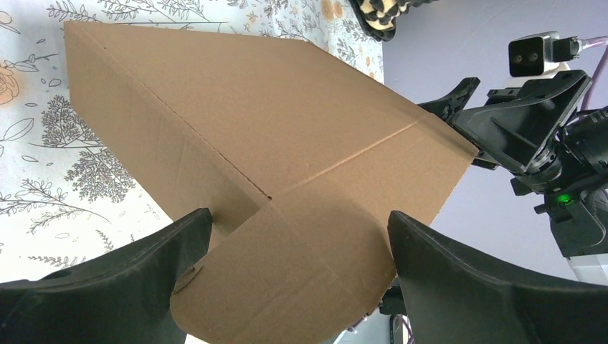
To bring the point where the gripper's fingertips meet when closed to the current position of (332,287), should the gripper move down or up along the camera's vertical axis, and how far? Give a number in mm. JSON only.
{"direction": "down", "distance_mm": 22}

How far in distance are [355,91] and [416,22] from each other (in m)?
0.552

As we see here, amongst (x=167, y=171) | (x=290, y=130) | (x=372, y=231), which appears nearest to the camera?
(x=372, y=231)

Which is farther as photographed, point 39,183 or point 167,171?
point 39,183

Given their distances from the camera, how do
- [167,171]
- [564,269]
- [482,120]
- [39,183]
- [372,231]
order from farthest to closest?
[564,269] > [482,120] > [39,183] > [167,171] > [372,231]

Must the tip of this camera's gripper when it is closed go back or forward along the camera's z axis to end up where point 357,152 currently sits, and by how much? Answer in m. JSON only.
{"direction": "forward", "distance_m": 0.046}

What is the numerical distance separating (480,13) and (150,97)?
74.3cm

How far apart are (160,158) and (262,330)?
107mm

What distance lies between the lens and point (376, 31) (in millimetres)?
650

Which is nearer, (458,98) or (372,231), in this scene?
(372,231)

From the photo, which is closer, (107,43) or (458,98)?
(107,43)

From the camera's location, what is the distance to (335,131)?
20.8 centimetres

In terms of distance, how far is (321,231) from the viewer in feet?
0.423

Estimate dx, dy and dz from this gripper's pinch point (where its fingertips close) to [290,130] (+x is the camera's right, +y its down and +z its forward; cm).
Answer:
(-0.7, -4.5, 3.6)

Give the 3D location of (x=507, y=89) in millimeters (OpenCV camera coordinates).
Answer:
(232, -98, 351)

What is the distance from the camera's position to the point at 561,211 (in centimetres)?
35.3

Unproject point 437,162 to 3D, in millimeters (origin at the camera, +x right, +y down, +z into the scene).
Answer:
(102, -10, 237)

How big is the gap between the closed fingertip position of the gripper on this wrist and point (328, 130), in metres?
0.076

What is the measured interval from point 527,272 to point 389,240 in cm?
6.9

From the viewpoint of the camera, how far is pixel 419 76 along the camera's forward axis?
0.753 metres

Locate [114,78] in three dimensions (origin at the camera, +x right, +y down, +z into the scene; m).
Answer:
(-0.108, -0.055, 0.173)

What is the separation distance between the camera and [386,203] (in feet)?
0.542

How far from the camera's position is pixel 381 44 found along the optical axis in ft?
2.353

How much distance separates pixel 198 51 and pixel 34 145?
132 mm

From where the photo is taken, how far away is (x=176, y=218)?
17.2cm

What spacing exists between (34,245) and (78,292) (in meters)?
0.214

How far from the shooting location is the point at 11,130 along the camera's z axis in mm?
203
